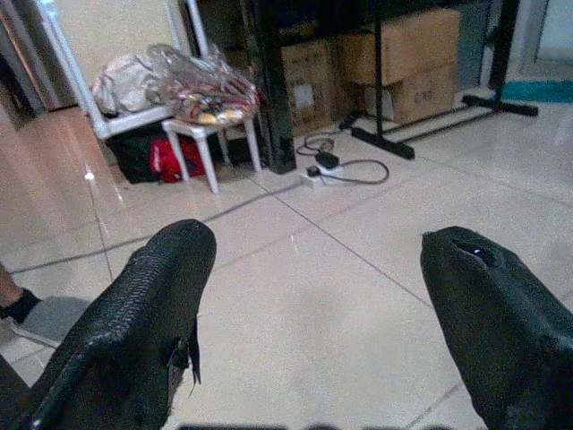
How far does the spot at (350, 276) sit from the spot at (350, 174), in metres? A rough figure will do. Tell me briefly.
About 0.51 m, straight-line.

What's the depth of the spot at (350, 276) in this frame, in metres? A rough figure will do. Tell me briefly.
Looks like 0.87 m.

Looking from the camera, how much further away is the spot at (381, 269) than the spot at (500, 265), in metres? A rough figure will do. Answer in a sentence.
The gap is 0.80 m.

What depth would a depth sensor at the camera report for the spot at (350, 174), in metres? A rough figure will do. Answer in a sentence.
The spot at (350, 174) sits about 1.29 m away.

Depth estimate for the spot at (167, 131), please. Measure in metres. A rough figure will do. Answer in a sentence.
I'd say 1.31 m.

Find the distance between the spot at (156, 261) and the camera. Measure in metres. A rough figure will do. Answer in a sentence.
It's about 0.07 m away.

